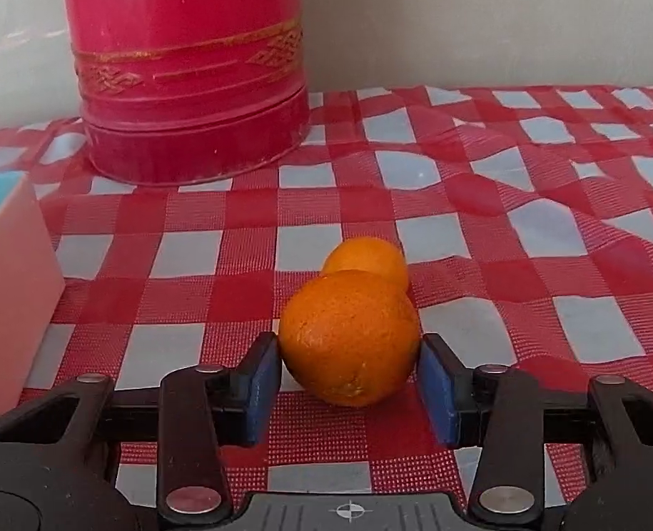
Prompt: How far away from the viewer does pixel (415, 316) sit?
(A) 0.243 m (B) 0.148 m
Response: (B) 0.148 m

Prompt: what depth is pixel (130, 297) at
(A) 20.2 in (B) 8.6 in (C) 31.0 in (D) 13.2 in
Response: (B) 8.6 in

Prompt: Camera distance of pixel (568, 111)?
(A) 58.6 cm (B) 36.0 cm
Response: (B) 36.0 cm

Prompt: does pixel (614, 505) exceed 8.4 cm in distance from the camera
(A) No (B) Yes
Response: (A) No

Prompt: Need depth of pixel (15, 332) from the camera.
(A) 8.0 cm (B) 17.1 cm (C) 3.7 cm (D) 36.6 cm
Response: (B) 17.1 cm

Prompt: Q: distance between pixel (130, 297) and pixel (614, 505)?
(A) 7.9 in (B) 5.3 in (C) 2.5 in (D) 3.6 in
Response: (A) 7.9 in

